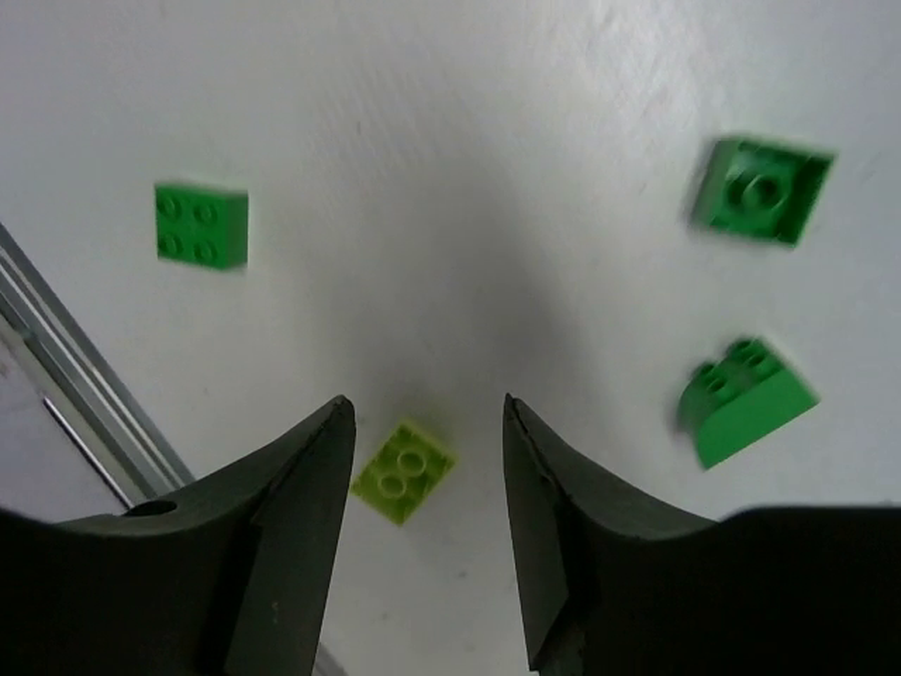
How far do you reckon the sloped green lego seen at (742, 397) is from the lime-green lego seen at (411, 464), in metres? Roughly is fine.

0.14 metres.

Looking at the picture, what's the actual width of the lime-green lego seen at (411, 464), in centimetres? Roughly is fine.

3 centimetres.

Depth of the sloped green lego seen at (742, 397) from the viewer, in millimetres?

198 millimetres.

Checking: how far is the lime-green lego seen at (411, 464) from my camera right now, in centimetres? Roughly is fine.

25 centimetres.

